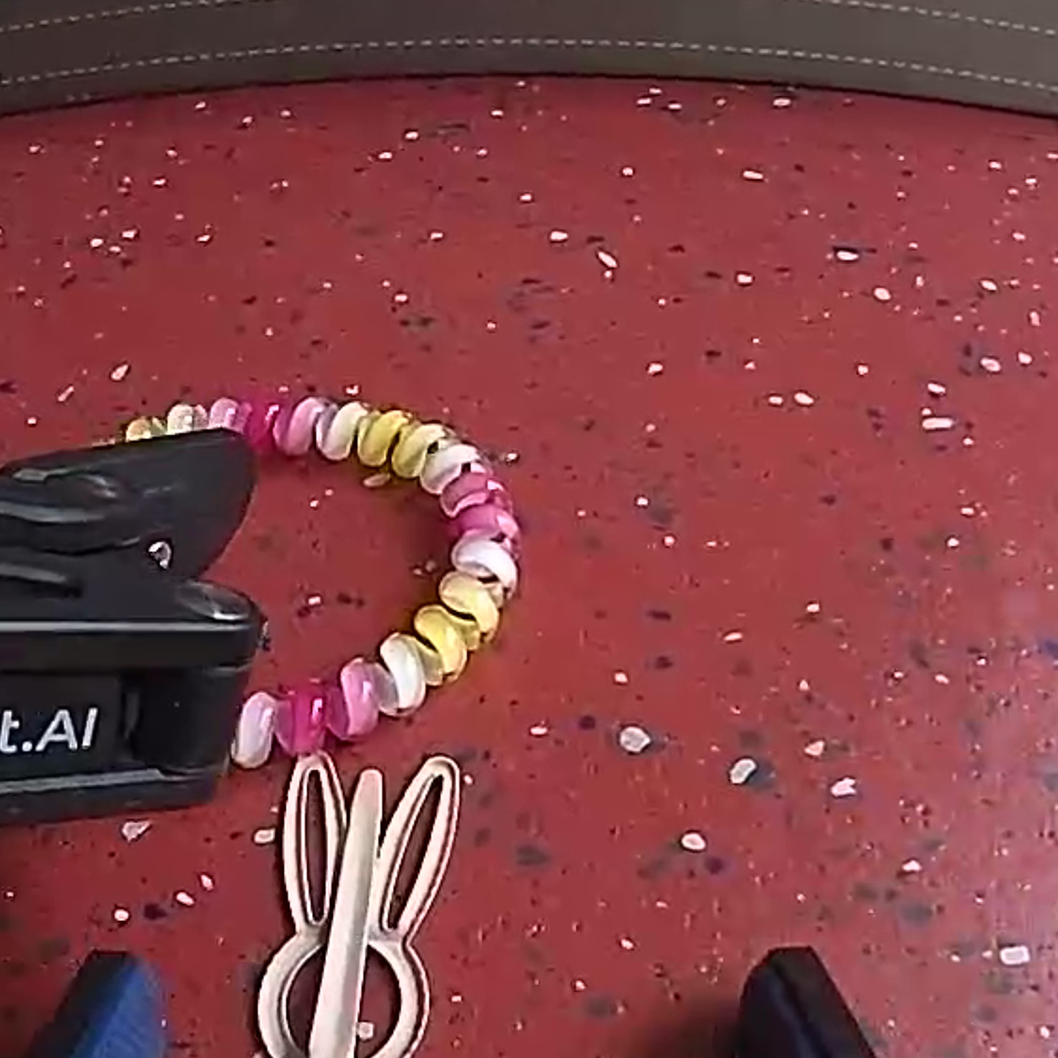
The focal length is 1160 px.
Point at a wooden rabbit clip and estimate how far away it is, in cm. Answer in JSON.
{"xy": [366, 878], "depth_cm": 13.7}
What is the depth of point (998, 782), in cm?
13.9
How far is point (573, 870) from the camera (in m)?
0.14
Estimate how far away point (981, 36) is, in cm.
20.8
